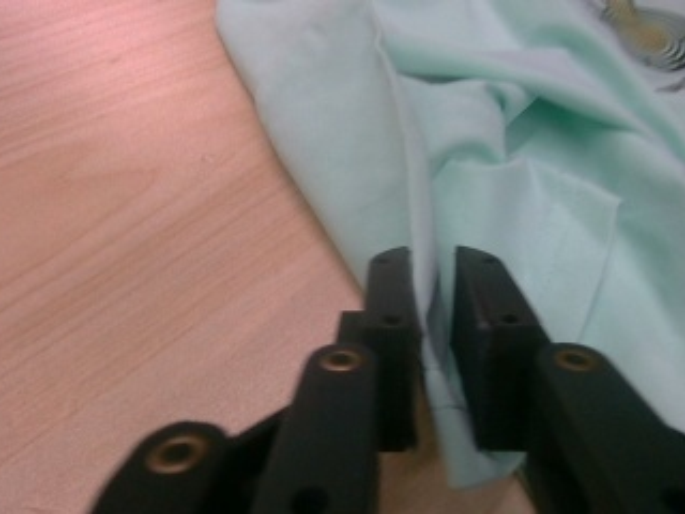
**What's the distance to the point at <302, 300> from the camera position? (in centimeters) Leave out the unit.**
12.1

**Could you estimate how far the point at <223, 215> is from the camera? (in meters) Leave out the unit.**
0.133

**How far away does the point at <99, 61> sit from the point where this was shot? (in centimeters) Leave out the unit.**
16.3

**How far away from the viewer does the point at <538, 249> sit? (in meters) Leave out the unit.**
0.111

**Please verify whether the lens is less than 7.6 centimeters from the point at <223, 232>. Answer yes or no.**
No.

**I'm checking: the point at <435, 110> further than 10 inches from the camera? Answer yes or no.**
No.

